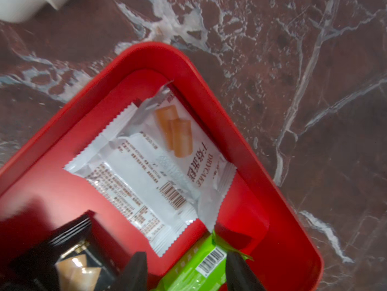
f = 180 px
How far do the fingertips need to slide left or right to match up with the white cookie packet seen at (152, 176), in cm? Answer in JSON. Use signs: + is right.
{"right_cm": -2.4}

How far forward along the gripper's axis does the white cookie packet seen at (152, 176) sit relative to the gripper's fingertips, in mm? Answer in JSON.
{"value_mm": 45}

